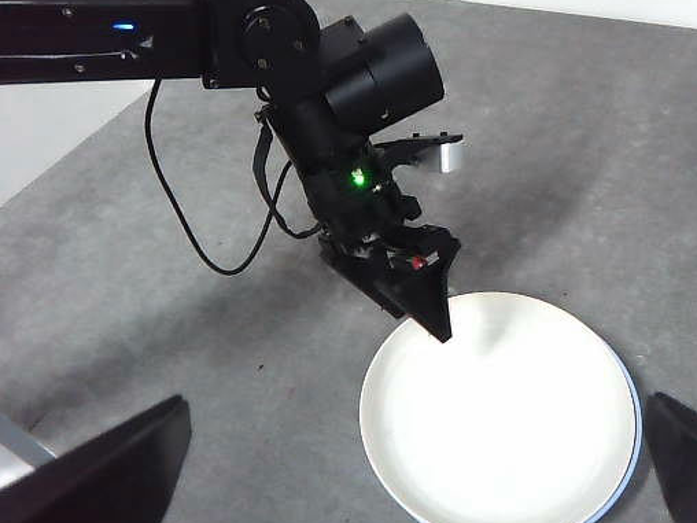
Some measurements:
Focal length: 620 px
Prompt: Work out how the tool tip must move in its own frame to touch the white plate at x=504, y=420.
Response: Right 2.7 inches, down 8.5 inches and forward 11.9 inches

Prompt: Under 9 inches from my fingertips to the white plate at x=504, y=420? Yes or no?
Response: No

